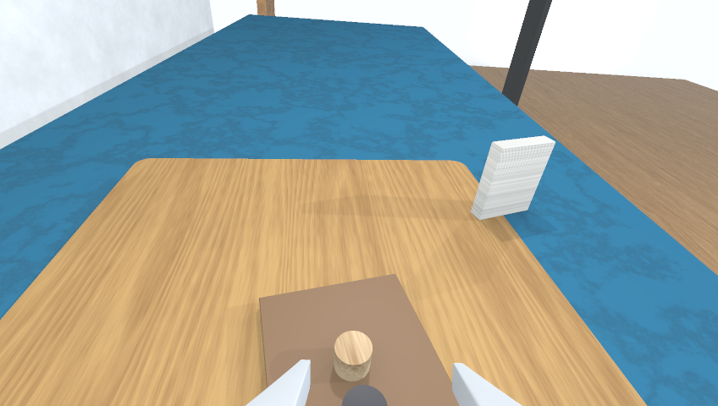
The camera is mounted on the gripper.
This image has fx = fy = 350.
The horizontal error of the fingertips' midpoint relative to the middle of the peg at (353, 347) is 3cm.
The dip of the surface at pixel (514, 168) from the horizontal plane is 90 degrees.
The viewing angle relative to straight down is 56 degrees.
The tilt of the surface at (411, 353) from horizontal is 0 degrees.
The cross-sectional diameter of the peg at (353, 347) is 2cm.
